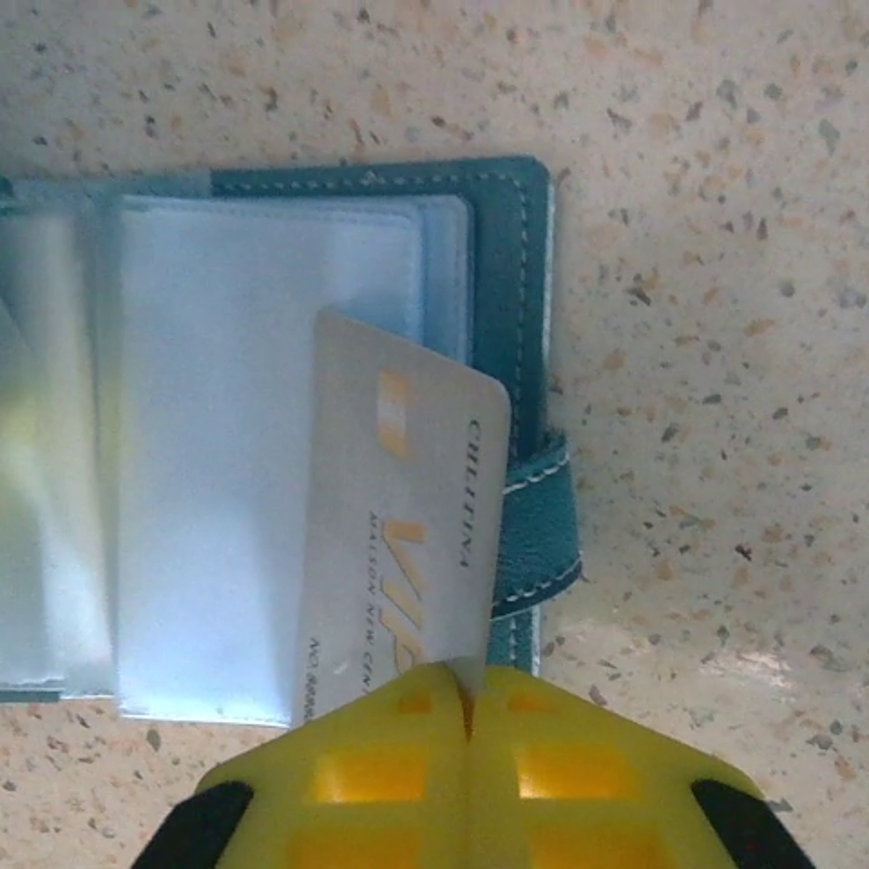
(1) Give the lateral move that would center the gripper on the silver-grey card at pixel (404, 525). Answer in a sentence.
Solution: To line the gripper up with the silver-grey card at pixel (404, 525), it needs to move 0.9 cm to the left.
(2) How far must the end effector move forward until its tips are level with the silver-grey card at pixel (404, 525)? Answer in a sentence.
Solution: For the fingertips to be even with the silver-grey card at pixel (404, 525), the arm must advance 1.5 cm.
